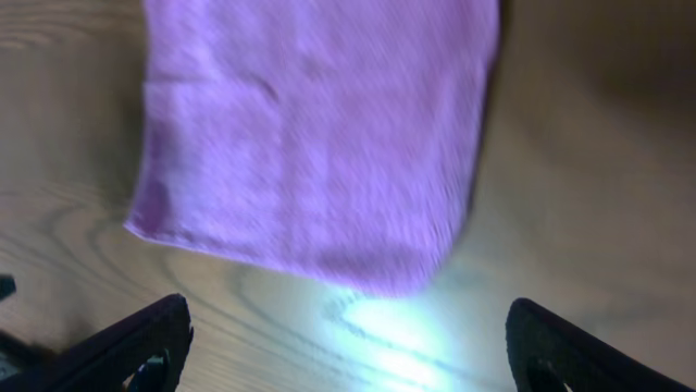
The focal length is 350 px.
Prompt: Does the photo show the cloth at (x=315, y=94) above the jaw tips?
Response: Yes.

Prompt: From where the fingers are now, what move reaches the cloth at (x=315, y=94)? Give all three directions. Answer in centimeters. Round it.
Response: 2 centimetres to the left, 3 centimetres up and 19 centimetres forward.

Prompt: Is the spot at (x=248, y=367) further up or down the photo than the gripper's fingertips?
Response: Down.

